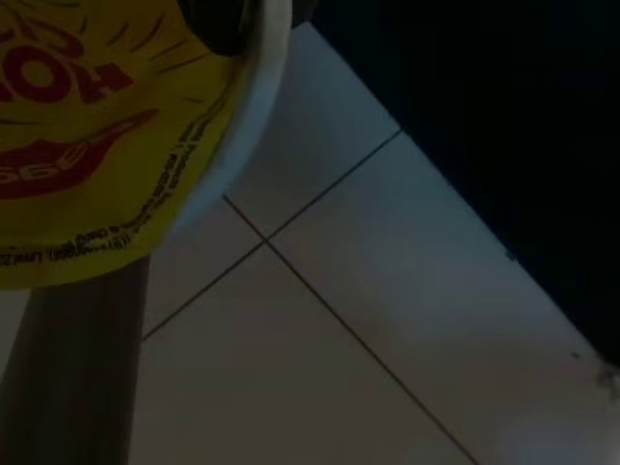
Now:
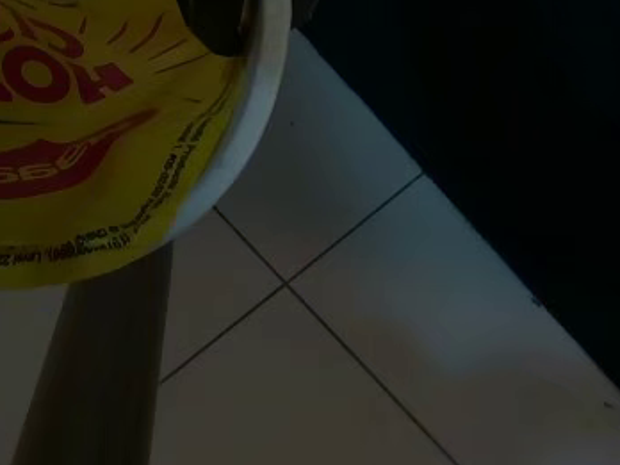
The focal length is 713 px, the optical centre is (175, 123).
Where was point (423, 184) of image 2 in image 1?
[401, 140]
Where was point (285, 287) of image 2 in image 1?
[265, 244]
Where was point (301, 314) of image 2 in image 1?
[281, 271]
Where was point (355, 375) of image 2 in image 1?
[333, 330]
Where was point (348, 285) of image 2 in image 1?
[327, 242]
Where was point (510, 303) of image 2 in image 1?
[484, 258]
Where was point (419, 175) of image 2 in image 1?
[397, 132]
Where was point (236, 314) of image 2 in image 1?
[216, 272]
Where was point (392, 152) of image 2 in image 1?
[371, 109]
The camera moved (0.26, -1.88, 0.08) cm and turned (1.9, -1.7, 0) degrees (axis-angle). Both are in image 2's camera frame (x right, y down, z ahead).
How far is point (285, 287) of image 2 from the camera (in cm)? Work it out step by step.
Same point in image 1: (265, 244)
Lens distortion: small
Without the rotation = (265, 244) rotated by (-1.9, 1.7, 0) degrees = (287, 269)
Parallax in y = 269 - 287 = -18 px
Pixels from centre = 269 - 123 = 146 px
Depth = (focal length * move down - pixels from centre * move ahead) / parallax = (713 * (-1.88) - 146 * 0.08) / (-18) = (-1340.44 - 11.68) / (-18) = -1352.12 / (-18) = 75.1 cm
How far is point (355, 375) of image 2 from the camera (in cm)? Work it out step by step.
Same point in image 1: (333, 330)
Lens distortion: small
Without the rotation = (333, 330) rotated by (-1.9, 1.7, 0) degrees = (357, 357)
Parallax in y = 357 - 375 = -18 px
Pixels from centre = 357 - 123 = 234 px
Depth = (focal length * move down - pixels from centre * move ahead) / parallax = (713 * (-1.88) - 234 * 0.08) / (-18) = (-1340.44 - 18.72) / (-18) = -1359.16 / (-18) = 75.5 cm
